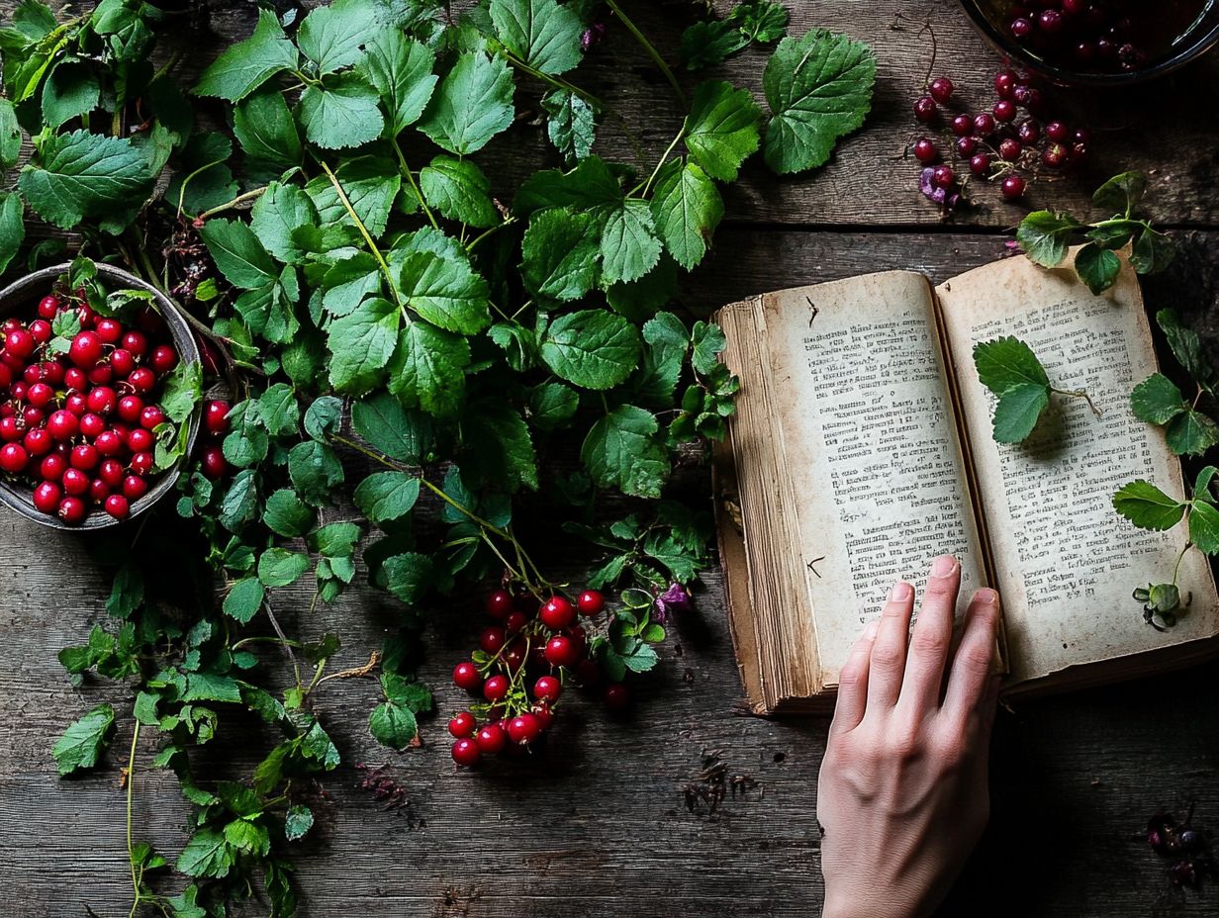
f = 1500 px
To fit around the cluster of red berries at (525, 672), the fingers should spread 7.3 centimetres.
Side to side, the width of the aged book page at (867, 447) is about 9.9 centimetres.
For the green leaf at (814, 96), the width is 5.1 centimetres.
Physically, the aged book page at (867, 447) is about 18.0 centimetres in length.
